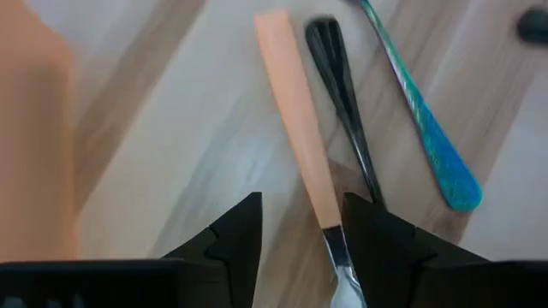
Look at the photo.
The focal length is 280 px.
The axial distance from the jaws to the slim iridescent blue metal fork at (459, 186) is 0.9 in.
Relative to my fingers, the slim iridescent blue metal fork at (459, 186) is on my right.
